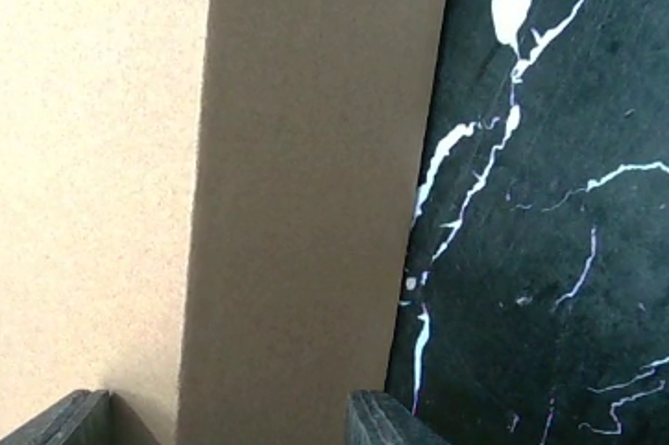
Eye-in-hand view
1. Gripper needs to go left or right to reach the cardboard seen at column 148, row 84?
left
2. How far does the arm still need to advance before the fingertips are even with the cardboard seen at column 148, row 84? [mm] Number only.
28
